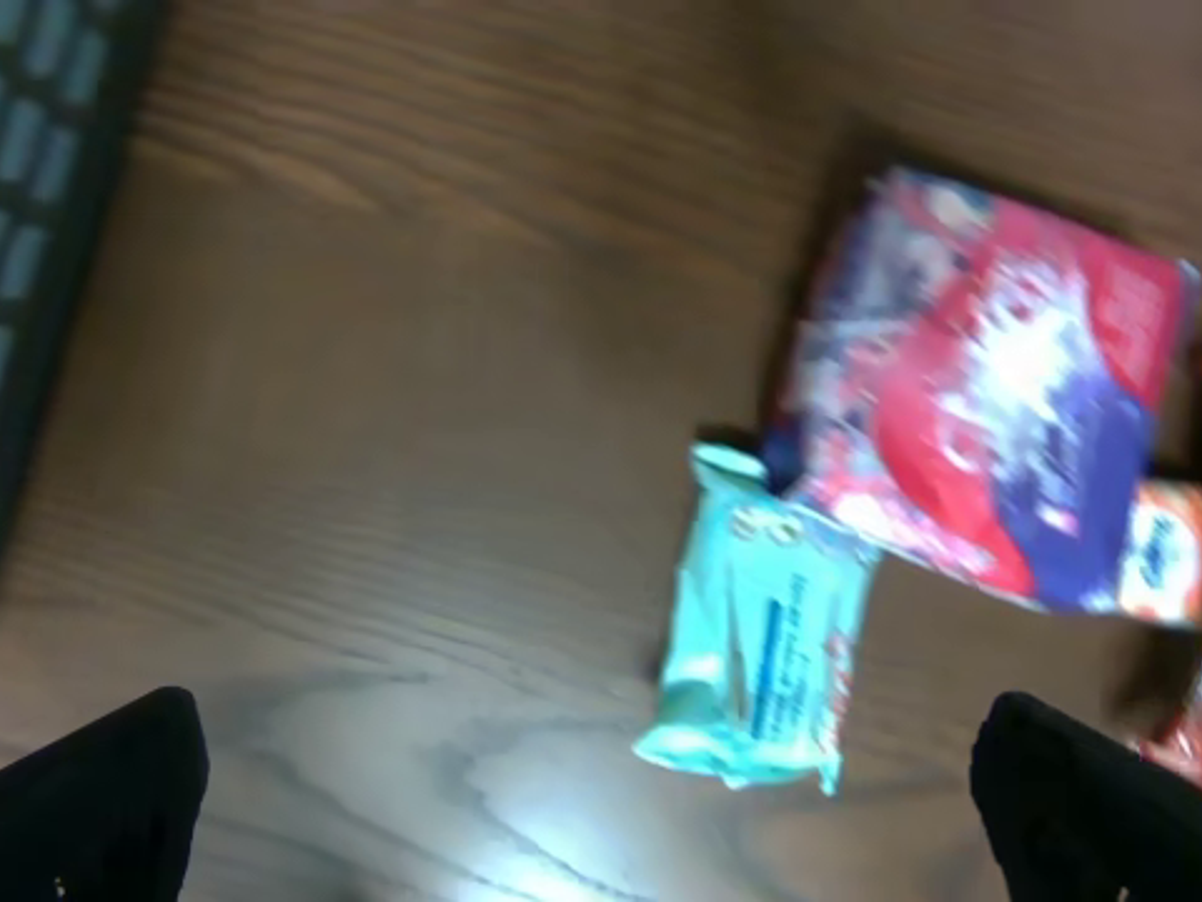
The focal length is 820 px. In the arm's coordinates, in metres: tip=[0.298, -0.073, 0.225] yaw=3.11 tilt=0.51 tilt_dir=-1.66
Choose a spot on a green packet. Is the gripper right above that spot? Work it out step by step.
Green packet: at (775, 567)
Spot straight below the gripper: (562, 564)
Error right in the image ≈ 0.078 m
Error up in the image ≈ 0.002 m
Image right, in the arm's axes = (cos(yaw), sin(yaw)) = (cos(3.11), sin(3.11)) = (-1.000, 0.032)
Image up, in the arm's axes = (-sin(yaw), cos(yaw)) = (-0.032, -1.000)
Move = error right × image right + error up × image up = 0.078 × (-1.000, 0.032) + 0.002 × (-0.032, -1.000) = (-0.078, 0.000) m
Target = tip + move = (0.298, -0.073) + (-0.078, 0.000) = (0.220, -0.073) m
Length of the move = √((-0.078)² + 0.000²) = 0.078 m
Lined up (within 0.02 m)? 0.078 ≥ 0.02, so no
